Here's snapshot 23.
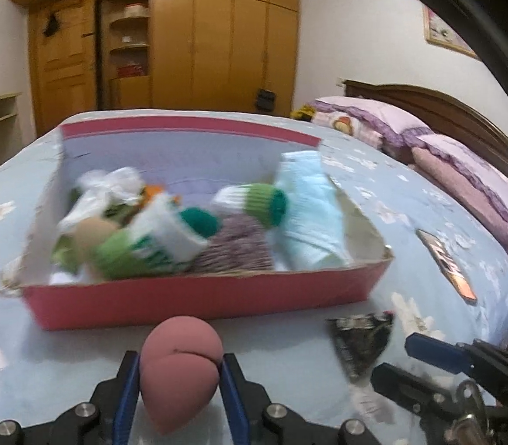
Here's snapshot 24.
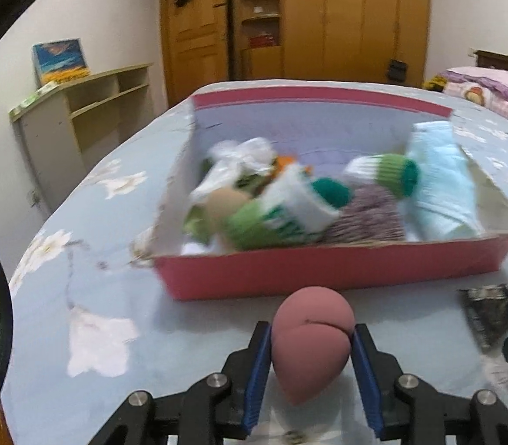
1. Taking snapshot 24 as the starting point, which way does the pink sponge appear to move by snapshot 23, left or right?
left
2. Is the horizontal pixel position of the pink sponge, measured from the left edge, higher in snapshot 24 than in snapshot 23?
yes
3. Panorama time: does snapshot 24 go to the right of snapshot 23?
no
